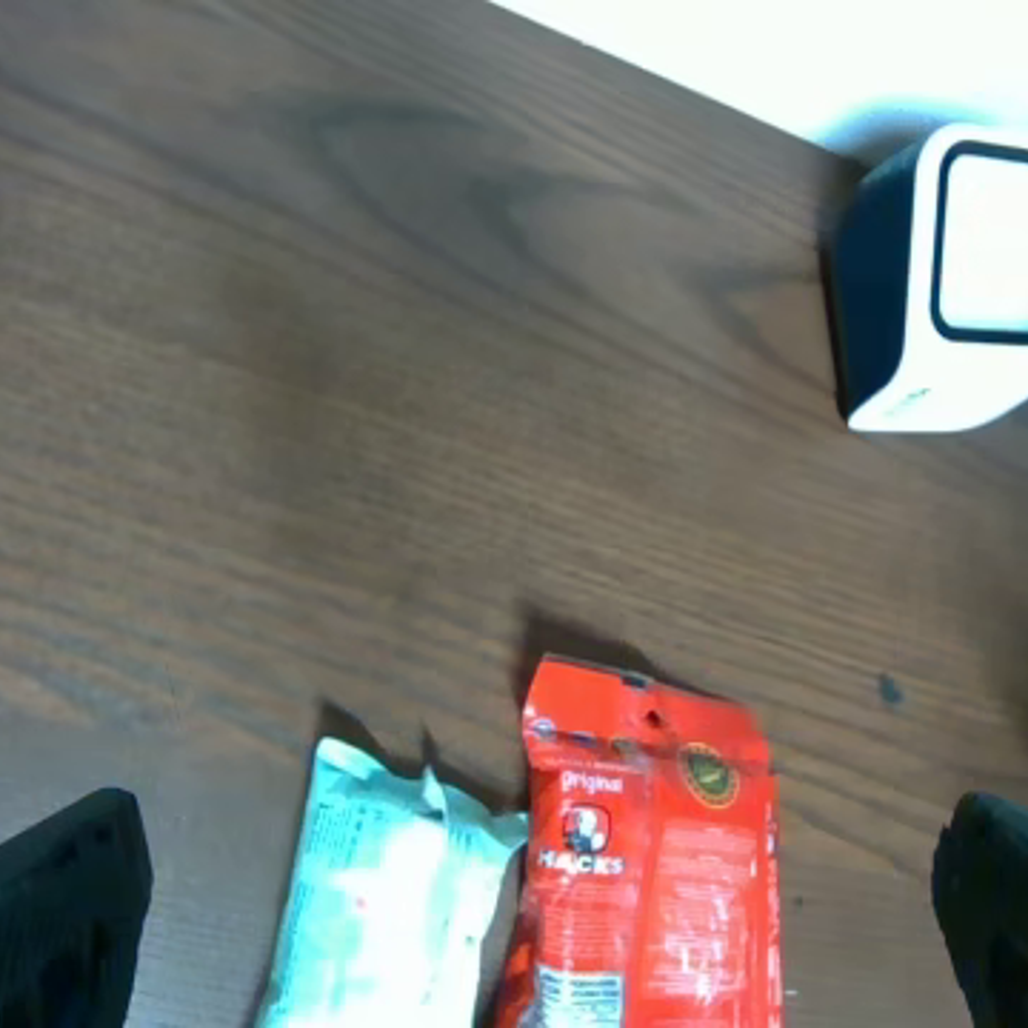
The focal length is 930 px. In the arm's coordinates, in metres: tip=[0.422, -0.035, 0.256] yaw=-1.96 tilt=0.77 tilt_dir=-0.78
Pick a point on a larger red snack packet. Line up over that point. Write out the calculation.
Larger red snack packet: pixel (646, 946)
Going straight down, the gripper lands at: (274, 771)
Error right in the picture: about 0.131 m
Error up in the picture: about -0.059 m
Picture right, in the arm's axes = (cos(yaw), sin(yaw)) = (cos(-1.96), sin(-1.96)) = (-0.379, -0.925)
Picture up, in the arm's axes = (-sin(yaw), cos(yaw)) = (0.925, -0.379)
Move = error right * picture right + error up * picture up = 0.131 * (-0.379, -0.925) + (-0.059) * (0.925, -0.379) = (-0.104, -0.099) m
New position = tip + move = (0.422, -0.035) + (-0.104, -0.099) = (0.318, -0.134) m
Length of the move = sqrt((-0.104)^2 + (-0.099)^2) = 0.144 m
Lined up before moving (within 0.02 m)? 0.144 >= 0.02, so no
